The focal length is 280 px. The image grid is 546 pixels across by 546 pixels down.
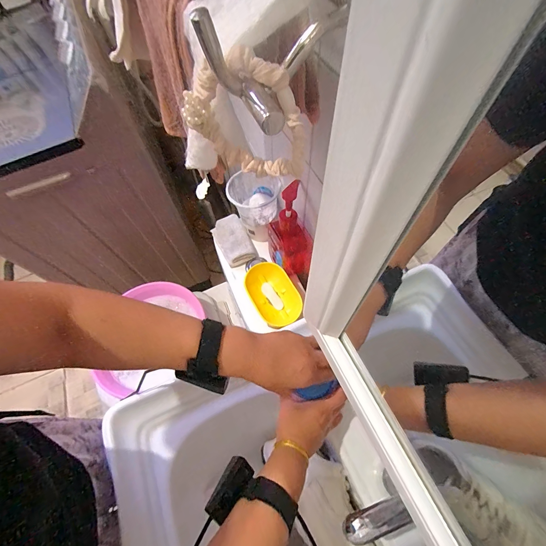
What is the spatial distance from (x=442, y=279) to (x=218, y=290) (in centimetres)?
72.9

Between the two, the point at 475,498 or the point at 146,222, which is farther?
the point at 146,222

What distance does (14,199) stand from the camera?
717mm

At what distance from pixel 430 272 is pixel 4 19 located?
190.1cm

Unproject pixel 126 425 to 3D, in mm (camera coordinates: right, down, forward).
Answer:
(-260, 271, 502)

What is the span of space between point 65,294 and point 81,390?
4.736 feet

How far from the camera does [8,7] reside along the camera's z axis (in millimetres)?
1168

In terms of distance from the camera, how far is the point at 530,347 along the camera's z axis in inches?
19.86

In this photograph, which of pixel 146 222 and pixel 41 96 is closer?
pixel 146 222

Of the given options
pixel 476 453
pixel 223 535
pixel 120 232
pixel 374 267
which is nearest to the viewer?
pixel 374 267

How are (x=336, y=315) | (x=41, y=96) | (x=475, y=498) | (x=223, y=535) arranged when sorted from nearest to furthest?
1. (x=336, y=315)
2. (x=223, y=535)
3. (x=475, y=498)
4. (x=41, y=96)

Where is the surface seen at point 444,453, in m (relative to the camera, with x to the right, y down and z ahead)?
(0.316, 0.332, 0.520)

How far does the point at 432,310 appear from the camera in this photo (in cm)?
61.1

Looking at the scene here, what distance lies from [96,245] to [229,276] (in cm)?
57.0

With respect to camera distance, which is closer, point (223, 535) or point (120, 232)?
point (223, 535)

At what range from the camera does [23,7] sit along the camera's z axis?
1.16 meters

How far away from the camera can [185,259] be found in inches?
51.05

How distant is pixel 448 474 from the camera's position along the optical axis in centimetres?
50.5

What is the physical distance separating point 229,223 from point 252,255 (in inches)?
4.76

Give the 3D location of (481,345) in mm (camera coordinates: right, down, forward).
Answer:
(419, 144, 566)

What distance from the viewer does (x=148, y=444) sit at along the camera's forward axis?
512 millimetres

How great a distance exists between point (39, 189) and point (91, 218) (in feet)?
0.57

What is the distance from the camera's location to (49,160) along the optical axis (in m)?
0.66
